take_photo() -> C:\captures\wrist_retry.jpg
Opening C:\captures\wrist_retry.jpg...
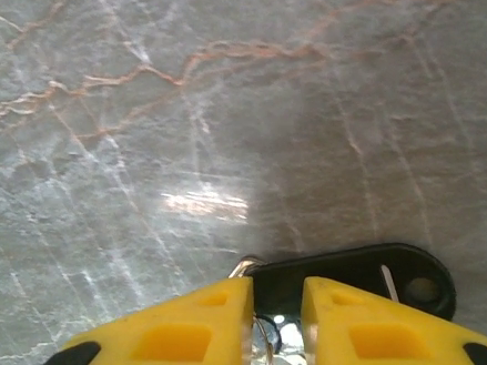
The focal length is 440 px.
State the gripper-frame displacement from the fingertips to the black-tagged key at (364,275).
1.7 cm right, 0.7 cm up, 0.1 cm back
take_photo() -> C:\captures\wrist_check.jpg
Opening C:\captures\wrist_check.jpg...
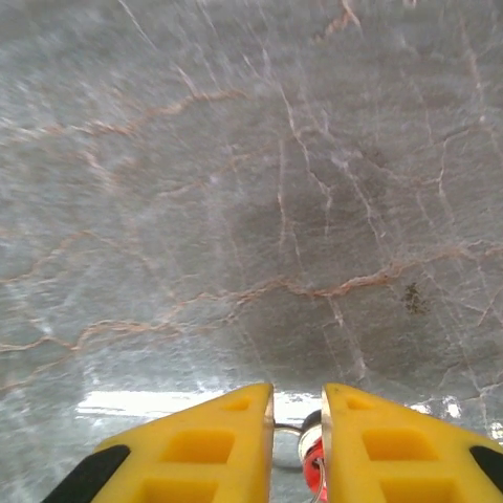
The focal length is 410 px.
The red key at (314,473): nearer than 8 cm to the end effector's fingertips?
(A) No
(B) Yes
B
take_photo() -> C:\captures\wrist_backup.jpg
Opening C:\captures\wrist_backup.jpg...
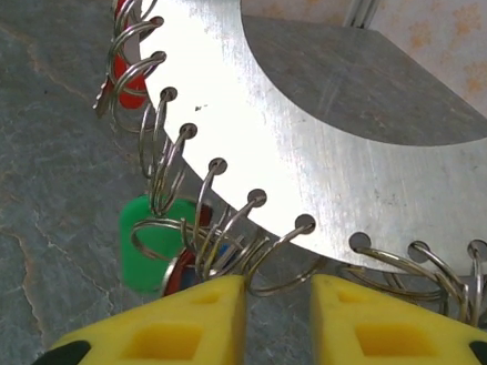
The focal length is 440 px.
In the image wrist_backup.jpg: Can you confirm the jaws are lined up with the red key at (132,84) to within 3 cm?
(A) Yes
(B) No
B
